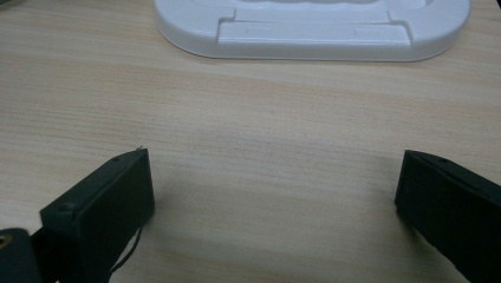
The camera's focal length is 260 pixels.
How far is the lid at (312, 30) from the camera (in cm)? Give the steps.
Physical size: about 14.8 cm
Endpoints: (161, 30), (459, 30)
Apparent size = 459 - 161 = 298 px
Distance from the camera = focal length * physical size / apparent size = 260 * 14.8 / 298 = 12.9 cm
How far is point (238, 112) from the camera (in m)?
0.117
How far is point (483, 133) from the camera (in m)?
0.111
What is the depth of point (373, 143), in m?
0.109
